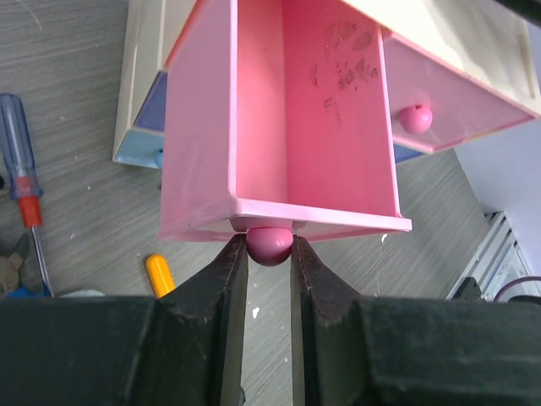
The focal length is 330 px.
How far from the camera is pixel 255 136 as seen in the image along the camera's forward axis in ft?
0.620

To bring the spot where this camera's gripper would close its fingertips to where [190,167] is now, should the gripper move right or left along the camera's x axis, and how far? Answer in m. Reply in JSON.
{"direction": "left", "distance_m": 0.027}

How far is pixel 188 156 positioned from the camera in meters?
0.126

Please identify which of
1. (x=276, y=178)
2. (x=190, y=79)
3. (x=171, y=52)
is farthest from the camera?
(x=276, y=178)

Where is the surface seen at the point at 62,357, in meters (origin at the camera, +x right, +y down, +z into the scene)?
(-0.020, 0.015, 0.031)

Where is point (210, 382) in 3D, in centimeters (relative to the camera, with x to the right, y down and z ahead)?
(-1.3, 4.0, 7.3)

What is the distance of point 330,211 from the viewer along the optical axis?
0.338 ft

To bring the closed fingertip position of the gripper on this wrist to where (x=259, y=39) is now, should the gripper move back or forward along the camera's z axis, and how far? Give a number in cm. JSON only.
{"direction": "forward", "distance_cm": 5.4}

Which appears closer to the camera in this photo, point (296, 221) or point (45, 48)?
point (296, 221)

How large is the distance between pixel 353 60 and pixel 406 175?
41.5 cm

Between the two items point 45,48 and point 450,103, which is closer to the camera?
point 450,103

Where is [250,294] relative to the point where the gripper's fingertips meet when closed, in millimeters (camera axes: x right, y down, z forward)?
(-19, 76, 194)

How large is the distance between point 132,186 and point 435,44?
25.7cm

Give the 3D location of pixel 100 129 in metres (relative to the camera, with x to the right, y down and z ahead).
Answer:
(-0.152, -0.067, 0.294)

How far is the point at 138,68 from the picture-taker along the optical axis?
8.80 inches

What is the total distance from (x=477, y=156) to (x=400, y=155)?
49.4cm

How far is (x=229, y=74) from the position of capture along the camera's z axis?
4.15 inches

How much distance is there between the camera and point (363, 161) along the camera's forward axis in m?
0.143

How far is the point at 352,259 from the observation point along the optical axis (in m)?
0.431

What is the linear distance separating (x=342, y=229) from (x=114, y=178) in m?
0.241

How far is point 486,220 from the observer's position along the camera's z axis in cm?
64.7

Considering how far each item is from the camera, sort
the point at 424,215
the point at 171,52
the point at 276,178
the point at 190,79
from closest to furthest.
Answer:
1. the point at 190,79
2. the point at 171,52
3. the point at 276,178
4. the point at 424,215

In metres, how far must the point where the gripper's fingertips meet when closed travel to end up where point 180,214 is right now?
0.042

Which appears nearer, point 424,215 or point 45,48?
point 45,48

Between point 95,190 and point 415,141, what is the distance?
0.267m

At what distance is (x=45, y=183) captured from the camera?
0.264m
